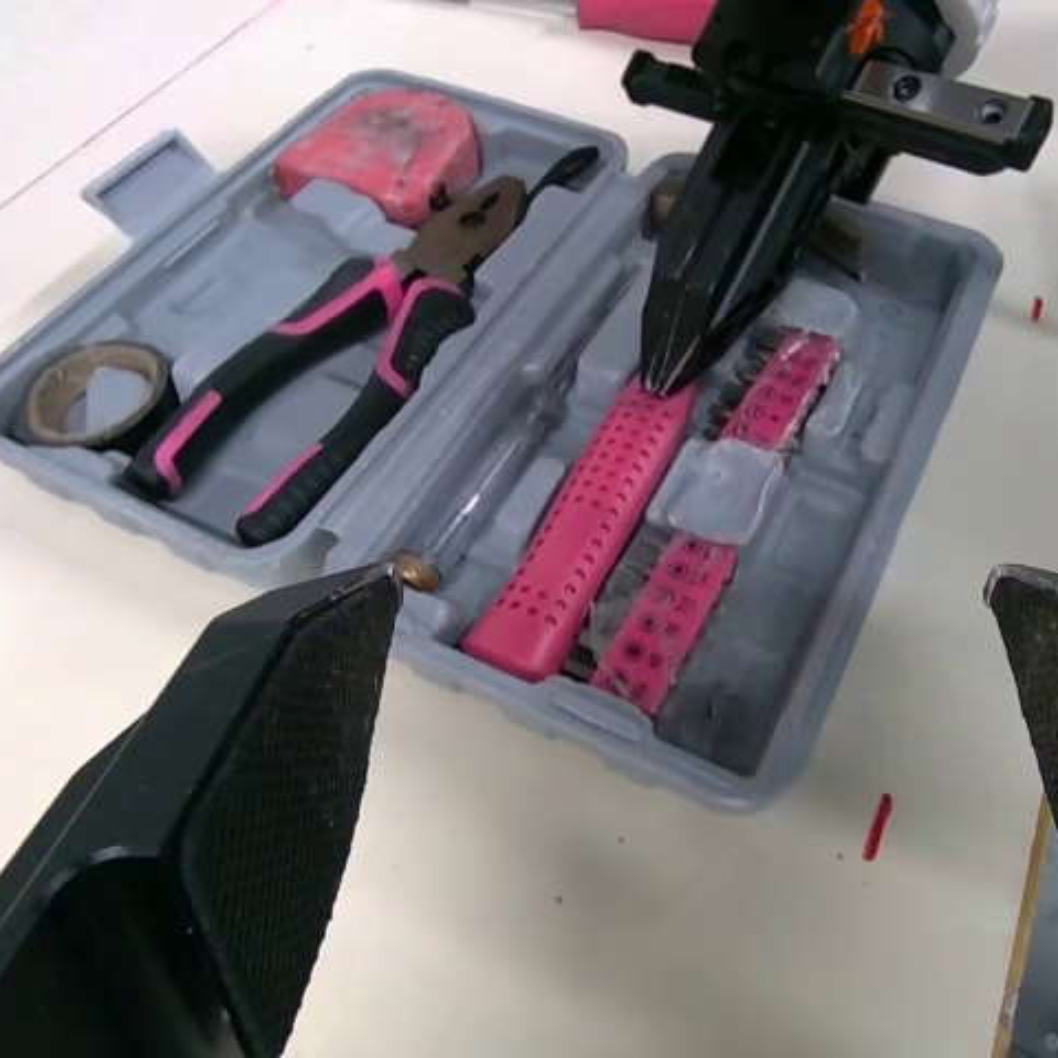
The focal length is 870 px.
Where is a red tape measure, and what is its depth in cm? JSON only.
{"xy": [380, 150], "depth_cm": 30.0}
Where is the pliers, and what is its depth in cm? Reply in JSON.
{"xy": [422, 327], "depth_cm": 25.5}
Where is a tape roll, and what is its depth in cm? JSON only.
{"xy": [89, 393], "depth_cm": 25.2}
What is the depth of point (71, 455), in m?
0.233
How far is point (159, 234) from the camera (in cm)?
27.6
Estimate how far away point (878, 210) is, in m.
0.279
